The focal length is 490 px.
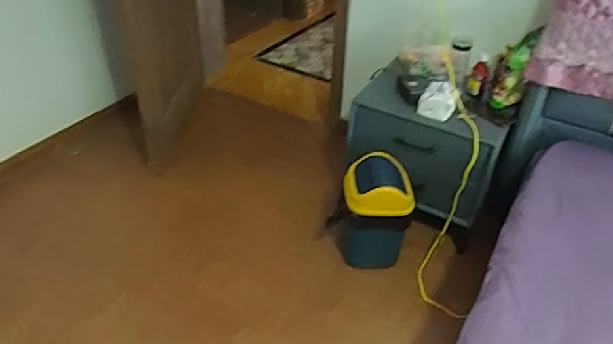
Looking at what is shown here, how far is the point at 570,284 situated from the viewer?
107.9 centimetres

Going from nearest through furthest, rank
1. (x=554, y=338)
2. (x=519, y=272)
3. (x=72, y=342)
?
(x=554, y=338), (x=519, y=272), (x=72, y=342)

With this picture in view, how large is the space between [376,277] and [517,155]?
631 millimetres

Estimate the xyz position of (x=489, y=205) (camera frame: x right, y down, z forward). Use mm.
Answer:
(647, 117, 1733)

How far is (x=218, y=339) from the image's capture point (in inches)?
55.05

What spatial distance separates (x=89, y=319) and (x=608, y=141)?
5.477 ft

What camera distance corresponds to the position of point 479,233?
1.73m

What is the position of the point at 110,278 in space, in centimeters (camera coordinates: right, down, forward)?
(-64.0, 34.9, 160.0)

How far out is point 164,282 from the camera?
1558 mm

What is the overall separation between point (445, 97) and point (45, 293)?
1.43 m

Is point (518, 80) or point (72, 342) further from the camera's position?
point (518, 80)

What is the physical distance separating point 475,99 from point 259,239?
0.92m

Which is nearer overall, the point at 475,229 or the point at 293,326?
the point at 293,326

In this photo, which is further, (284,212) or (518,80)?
(284,212)

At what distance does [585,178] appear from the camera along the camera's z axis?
141.5cm

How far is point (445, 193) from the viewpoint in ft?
5.40

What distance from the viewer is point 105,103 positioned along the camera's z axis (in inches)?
88.78

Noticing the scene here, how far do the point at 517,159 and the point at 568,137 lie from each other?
174 mm

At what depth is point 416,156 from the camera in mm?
1655

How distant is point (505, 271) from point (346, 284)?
60.6cm

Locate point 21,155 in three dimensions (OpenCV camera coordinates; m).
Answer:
(-1.268, -0.074, 2.185)

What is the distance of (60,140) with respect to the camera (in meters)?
2.41

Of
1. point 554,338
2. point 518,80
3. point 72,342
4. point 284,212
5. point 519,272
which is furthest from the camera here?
point 284,212
